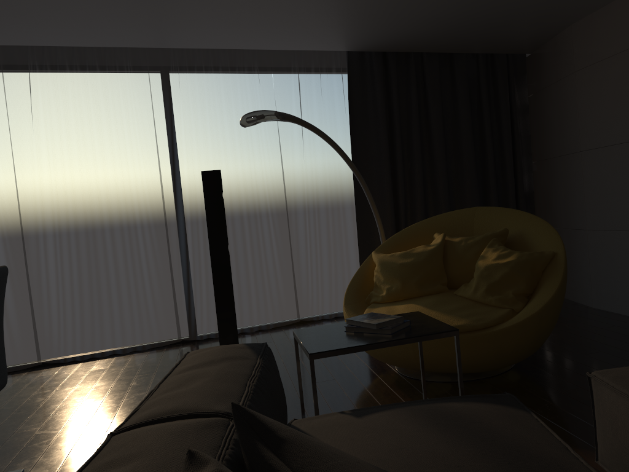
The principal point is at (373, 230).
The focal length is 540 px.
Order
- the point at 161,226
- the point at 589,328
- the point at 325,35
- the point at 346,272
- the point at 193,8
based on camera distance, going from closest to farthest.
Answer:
the point at 193,8 → the point at 589,328 → the point at 325,35 → the point at 161,226 → the point at 346,272

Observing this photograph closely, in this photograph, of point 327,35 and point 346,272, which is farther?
point 346,272

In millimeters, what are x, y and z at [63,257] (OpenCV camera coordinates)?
(-2589, 222, 4508)

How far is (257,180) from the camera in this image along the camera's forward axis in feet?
16.8

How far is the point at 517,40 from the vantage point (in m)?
5.05

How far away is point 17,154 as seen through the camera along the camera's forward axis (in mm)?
4385

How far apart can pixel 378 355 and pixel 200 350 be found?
1.75m

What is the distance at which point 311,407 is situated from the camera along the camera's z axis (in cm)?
300

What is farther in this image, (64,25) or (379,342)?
(64,25)

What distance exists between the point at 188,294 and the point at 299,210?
1276 millimetres

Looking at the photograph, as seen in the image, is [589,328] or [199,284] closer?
[589,328]

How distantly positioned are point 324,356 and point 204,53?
3861mm

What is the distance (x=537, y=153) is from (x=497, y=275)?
9.16ft

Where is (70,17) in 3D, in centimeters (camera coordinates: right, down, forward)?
(-200, -140, 356)

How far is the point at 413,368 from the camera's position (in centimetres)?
326

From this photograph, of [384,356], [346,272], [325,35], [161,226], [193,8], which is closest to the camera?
[384,356]

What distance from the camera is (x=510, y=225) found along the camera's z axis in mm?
3752

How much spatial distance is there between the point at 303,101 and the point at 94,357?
2.98 m

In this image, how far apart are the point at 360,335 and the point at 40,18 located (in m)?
3.09

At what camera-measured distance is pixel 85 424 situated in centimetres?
306

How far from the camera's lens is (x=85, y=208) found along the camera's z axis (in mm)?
4591

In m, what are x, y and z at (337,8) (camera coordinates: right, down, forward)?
(-0.26, -1.58, 3.84)

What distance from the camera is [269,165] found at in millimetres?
5123
